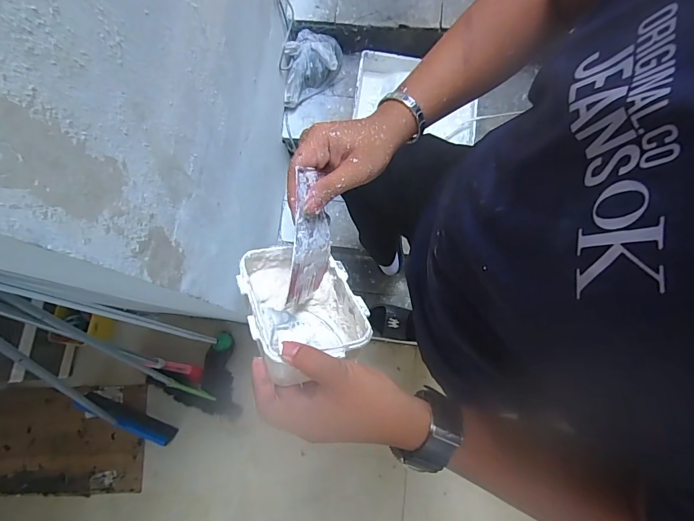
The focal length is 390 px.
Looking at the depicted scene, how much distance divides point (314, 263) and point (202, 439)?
4.750ft

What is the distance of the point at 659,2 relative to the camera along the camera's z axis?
0.655 feet

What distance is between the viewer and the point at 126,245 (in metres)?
0.508

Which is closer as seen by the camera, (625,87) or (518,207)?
(625,87)

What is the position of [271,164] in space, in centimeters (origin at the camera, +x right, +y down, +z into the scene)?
(-22.8, -28.8, 117.5)

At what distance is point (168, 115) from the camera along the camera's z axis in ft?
1.912

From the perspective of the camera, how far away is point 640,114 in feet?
0.630

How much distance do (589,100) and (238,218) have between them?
2.601 feet

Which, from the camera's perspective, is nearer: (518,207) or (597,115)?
(597,115)

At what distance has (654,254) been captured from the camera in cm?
18.4

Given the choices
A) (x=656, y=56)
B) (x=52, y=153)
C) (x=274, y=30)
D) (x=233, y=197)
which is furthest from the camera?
(x=274, y=30)

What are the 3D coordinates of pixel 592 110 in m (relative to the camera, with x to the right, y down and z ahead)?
(0.133, -0.081, 0.217)

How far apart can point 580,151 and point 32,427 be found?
1.944 metres

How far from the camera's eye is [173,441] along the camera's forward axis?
1.483 metres

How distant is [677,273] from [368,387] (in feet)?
0.679

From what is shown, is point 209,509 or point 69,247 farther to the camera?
point 209,509

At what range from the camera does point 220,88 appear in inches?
29.33

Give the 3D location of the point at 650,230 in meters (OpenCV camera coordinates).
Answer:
(0.141, -0.014, 0.186)

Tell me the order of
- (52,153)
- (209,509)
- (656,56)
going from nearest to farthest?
(656,56) < (52,153) < (209,509)

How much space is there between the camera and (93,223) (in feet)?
1.463

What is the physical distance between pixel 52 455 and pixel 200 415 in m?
0.534

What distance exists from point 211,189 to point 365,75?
2.265 feet

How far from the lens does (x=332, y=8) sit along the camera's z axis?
3.764ft
